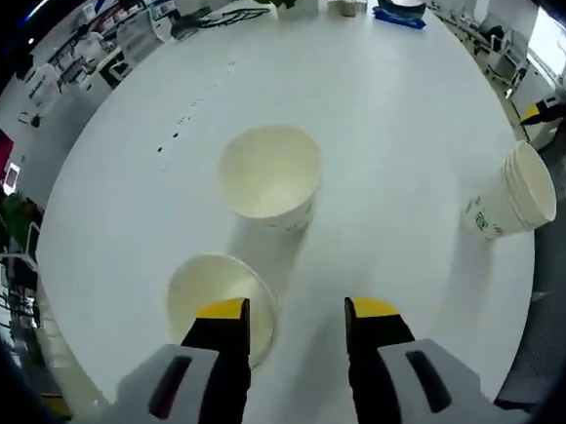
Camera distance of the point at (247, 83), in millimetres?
About 293 mm
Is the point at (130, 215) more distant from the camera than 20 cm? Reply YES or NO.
YES
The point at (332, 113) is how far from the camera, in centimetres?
About 24.1 cm
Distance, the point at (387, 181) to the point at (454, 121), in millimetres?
About 187 mm
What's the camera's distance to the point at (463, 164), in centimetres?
About 18.9 cm
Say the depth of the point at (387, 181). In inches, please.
About 7.8 in
